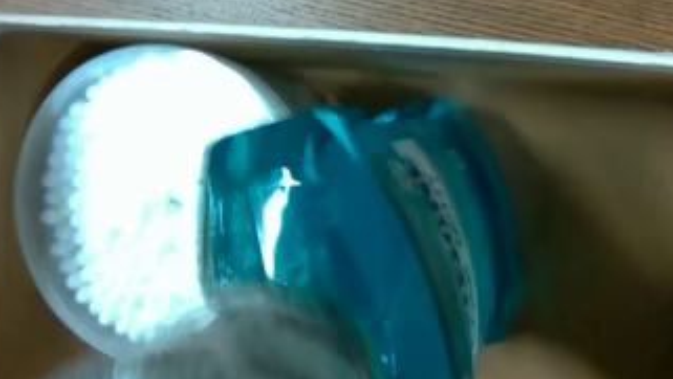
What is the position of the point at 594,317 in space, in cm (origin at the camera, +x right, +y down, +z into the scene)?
(8.6, 4.3, 22.0)

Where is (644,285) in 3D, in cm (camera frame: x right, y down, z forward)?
(10.1, 3.2, 21.4)

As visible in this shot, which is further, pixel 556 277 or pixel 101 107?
pixel 556 277

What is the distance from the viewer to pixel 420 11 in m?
0.230

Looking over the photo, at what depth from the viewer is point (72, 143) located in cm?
17.5

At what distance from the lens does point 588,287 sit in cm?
22.0

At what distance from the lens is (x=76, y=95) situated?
0.172 meters

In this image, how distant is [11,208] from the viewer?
0.178 metres

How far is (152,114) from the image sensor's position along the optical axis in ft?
0.559

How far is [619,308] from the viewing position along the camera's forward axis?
217mm

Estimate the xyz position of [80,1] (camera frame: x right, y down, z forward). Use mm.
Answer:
(-97, -73, 273)

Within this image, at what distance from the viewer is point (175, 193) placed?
173 mm

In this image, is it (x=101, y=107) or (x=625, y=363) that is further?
(x=625, y=363)

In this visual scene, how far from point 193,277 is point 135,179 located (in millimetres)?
28

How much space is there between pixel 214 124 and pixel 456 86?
92 millimetres

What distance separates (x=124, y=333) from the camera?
0.603 feet

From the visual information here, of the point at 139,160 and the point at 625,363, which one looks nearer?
the point at 139,160

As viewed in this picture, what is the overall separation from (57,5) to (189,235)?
0.150m

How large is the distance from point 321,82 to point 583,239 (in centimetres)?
10.4

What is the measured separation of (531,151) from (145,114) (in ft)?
0.398
